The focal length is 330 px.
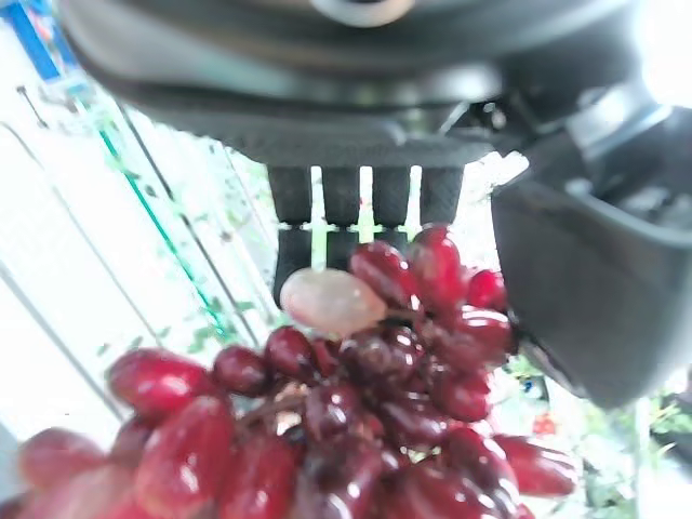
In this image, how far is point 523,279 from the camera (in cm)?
7.4

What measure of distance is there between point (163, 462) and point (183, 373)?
2.5 cm

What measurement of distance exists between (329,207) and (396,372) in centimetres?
7.0

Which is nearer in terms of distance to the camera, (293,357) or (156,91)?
(156,91)

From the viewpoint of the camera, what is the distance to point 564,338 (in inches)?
2.81

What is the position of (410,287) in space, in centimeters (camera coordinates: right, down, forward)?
(1.4, 0.6, 9.8)

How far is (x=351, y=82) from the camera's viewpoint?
5.1cm

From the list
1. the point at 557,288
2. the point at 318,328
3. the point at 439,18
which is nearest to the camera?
the point at 439,18

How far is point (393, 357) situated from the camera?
0.088 meters

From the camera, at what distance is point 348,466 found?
69mm

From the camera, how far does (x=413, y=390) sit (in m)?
0.088

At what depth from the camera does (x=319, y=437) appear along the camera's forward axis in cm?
7.3

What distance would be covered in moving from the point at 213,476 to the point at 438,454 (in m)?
0.050

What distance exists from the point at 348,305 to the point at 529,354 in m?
0.051

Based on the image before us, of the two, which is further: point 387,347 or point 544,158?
point 387,347

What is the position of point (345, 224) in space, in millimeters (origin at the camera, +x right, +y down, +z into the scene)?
(-8, -19, 142)

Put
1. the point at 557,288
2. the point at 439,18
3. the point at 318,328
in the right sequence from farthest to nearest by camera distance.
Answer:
the point at 318,328
the point at 557,288
the point at 439,18

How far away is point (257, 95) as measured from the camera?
0.177 ft

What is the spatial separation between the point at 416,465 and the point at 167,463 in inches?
2.06

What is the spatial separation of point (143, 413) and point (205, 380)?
0.051ft

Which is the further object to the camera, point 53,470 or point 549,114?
point 53,470

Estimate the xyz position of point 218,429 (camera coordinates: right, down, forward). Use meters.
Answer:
(-0.033, 0.037, 0.074)

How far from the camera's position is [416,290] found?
9.8 cm
